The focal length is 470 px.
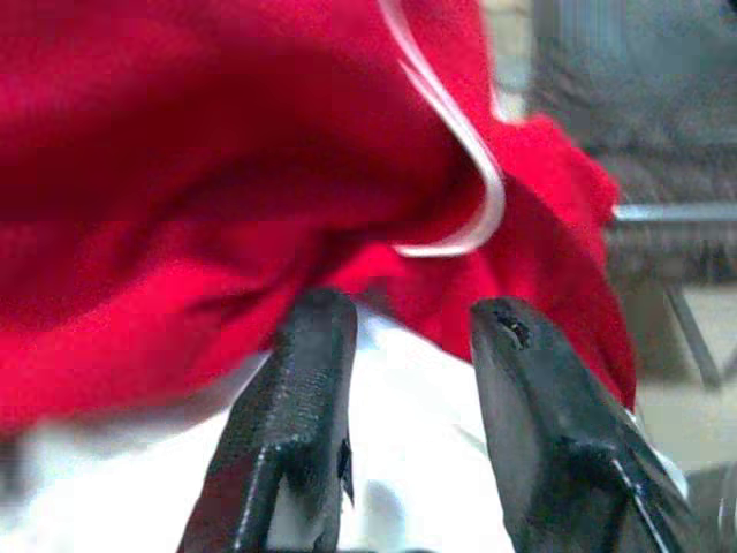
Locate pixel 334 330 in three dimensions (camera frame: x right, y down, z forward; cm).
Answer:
(-0.6, 0.9, 7.7)

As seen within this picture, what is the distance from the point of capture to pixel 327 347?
7.3cm

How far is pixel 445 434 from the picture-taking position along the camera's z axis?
147mm

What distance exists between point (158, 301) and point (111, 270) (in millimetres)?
13

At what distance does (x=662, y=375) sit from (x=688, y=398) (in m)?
0.06

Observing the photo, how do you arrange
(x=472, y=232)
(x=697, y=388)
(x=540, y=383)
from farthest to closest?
(x=697, y=388)
(x=472, y=232)
(x=540, y=383)

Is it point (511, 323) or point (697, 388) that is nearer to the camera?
point (511, 323)

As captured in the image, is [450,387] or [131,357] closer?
[131,357]

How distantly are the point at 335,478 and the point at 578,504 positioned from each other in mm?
34

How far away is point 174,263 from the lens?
114 millimetres

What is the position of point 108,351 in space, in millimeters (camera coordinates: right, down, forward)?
(-59, 17, 106)

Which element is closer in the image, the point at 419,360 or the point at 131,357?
the point at 131,357

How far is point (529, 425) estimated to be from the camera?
6.7cm

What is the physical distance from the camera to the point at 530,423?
0.07 meters

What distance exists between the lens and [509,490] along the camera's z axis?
0.244 feet

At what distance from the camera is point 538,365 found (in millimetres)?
71

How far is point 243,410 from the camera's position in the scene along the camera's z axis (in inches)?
2.52

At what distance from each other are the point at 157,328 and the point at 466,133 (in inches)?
3.73

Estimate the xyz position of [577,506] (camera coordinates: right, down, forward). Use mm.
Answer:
(28, 30, 61)

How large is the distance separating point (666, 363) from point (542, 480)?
1.07m

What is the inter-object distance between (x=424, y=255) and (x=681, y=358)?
102.3 centimetres

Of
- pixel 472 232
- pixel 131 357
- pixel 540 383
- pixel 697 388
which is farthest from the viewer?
pixel 697 388

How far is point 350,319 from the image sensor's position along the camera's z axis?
0.09 metres
